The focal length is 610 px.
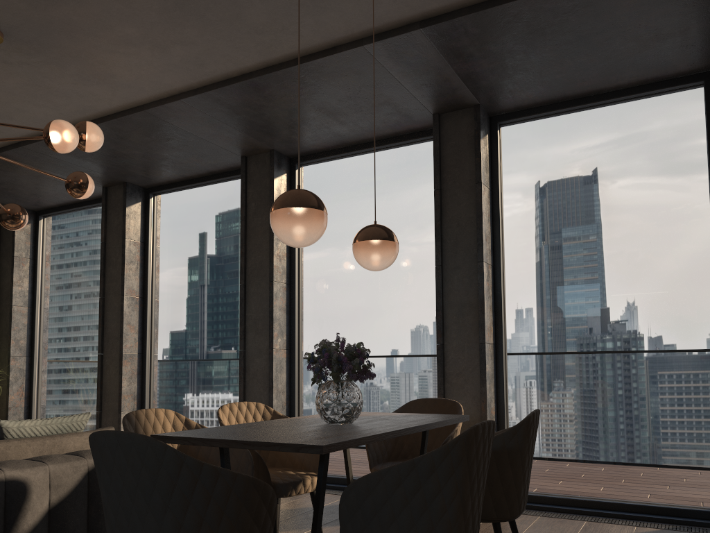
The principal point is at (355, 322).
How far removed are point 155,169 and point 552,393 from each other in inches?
169

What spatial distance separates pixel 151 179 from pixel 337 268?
2381 millimetres

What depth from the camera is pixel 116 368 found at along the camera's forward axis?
638 cm

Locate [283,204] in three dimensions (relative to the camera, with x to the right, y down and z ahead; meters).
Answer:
(-0.28, -0.47, 2.43)

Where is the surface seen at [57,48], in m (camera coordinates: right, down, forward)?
(-1.88, -1.74, 3.88)

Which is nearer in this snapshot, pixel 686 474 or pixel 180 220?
pixel 686 474

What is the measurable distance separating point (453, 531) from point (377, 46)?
119 inches

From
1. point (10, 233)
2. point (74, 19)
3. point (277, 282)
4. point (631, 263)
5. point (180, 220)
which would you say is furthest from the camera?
point (10, 233)

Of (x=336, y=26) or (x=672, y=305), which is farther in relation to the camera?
(x=672, y=305)

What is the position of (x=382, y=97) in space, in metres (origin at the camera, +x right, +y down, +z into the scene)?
(0.20, -1.65, 4.50)

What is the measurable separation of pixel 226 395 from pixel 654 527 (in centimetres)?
384

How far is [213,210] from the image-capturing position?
20.5ft

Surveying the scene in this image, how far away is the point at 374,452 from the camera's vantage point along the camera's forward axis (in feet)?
11.7

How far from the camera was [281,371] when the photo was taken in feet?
18.0

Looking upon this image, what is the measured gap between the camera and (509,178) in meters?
4.77

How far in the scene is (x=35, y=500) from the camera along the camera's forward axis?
2782 millimetres

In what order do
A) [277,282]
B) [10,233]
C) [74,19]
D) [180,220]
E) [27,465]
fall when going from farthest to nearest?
1. [10,233]
2. [180,220]
3. [277,282]
4. [74,19]
5. [27,465]

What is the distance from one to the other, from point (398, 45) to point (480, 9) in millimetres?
567

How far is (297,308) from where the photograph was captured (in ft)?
18.5

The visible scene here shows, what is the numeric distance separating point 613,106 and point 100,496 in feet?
13.8

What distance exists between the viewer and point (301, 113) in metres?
4.77

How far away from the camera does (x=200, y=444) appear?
2.20m

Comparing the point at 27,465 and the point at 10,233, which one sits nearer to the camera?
the point at 27,465
